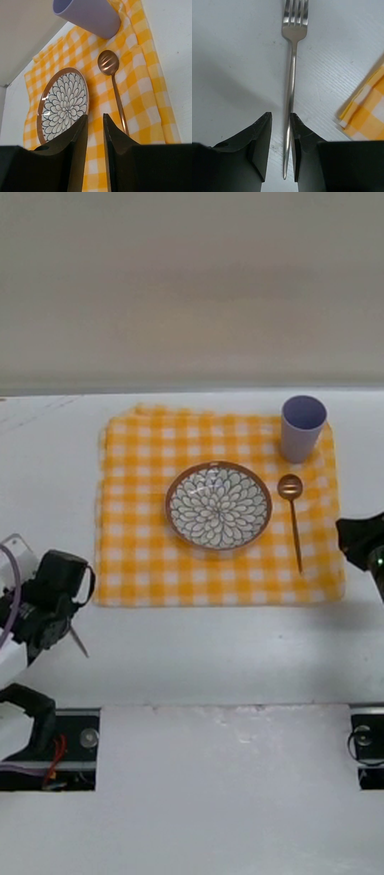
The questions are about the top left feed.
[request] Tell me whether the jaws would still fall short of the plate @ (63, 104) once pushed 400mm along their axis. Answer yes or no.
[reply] no
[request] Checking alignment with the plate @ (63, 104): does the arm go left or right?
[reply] left
